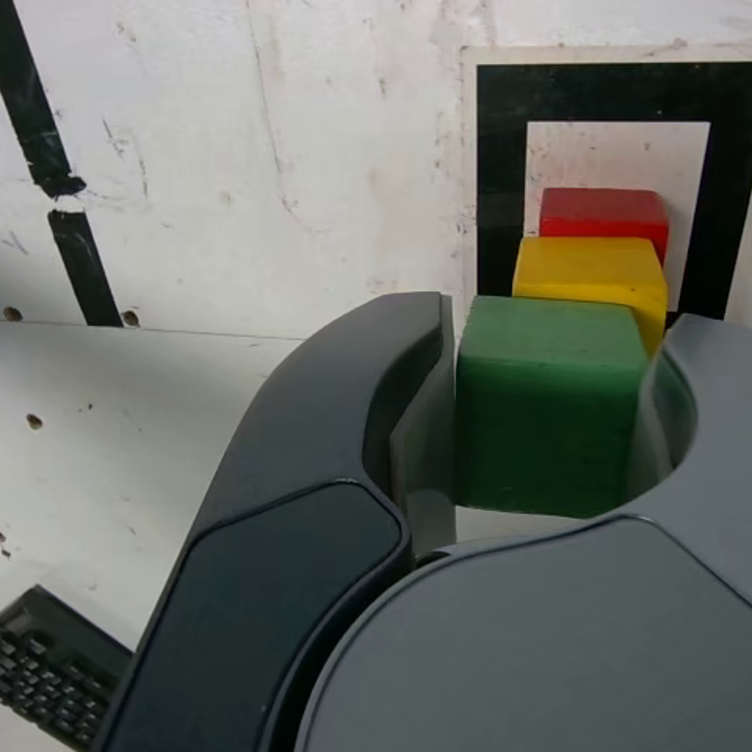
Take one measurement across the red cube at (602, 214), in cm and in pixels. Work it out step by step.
Actual size ~ 4.3 cm
Edge pixels: (542, 200), (668, 230)
Size in pixels = sqrt((668 - 542)**2 + (230 - 200)**2) = 130 px
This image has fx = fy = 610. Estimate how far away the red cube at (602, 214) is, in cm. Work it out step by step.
Depth = focal length * actual size / size in pixels = 610 * 4.3 / 130 = 20.2 cm
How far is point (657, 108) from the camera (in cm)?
20.3
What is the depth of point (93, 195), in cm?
25.6
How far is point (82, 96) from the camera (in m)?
0.23
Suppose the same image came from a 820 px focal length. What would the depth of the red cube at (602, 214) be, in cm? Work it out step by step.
Depth = focal length * actual size / size in pixels = 820 * 4.3 / 130 = 27.1 cm
